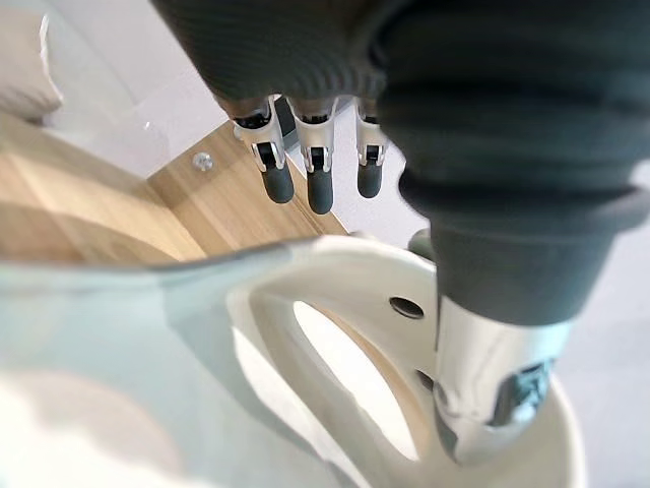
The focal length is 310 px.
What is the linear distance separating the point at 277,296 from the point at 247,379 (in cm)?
3.2

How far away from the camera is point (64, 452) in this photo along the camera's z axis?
50 mm

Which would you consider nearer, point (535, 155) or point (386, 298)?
point (535, 155)

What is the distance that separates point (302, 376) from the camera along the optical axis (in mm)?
113

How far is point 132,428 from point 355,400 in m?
0.082

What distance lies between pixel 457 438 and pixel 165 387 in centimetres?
7.2

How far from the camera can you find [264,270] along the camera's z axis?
0.106 metres

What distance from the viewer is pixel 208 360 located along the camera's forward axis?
84 millimetres

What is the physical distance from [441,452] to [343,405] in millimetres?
39

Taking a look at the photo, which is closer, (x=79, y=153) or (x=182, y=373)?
(x=182, y=373)

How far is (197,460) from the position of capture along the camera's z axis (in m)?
0.070

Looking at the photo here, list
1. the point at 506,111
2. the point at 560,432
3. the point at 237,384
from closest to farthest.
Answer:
the point at 506,111
the point at 560,432
the point at 237,384

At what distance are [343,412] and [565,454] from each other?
0.253ft

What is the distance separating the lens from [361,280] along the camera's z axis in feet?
0.328

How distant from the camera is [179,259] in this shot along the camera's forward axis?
0.351 ft

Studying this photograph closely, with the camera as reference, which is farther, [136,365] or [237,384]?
[237,384]

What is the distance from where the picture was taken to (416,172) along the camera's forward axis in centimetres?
5.4

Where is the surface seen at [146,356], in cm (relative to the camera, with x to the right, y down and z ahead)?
(-4.3, 2.4, 7.0)

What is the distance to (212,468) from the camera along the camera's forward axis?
72 mm

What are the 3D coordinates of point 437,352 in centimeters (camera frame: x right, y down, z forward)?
(2.2, 2.1, 6.4)

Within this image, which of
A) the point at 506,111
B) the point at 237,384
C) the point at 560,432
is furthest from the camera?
the point at 237,384

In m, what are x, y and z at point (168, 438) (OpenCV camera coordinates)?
(-0.037, 0.042, 0.068)
